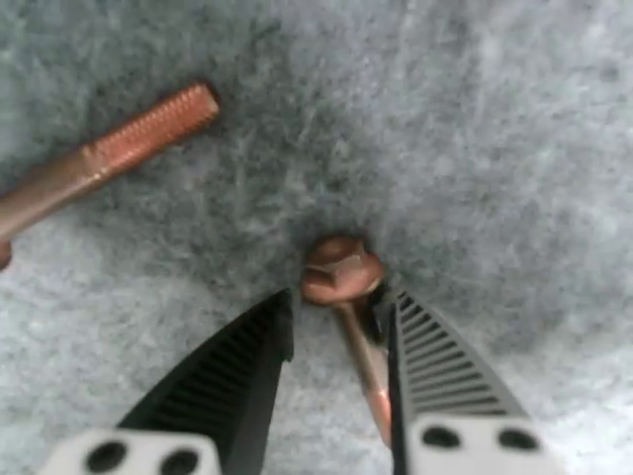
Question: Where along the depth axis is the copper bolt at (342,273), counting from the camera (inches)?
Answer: 4.5 inches

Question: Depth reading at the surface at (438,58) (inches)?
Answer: 3.9 inches

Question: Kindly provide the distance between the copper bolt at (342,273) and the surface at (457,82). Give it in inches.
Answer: 2.1 inches

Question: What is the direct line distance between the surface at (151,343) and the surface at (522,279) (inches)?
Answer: 4.1 inches

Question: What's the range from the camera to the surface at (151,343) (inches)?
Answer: 5.0 inches

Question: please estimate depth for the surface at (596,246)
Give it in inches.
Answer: 4.5 inches

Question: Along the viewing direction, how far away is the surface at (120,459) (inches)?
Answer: 2.9 inches

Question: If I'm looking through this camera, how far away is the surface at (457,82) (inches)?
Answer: 3.9 inches

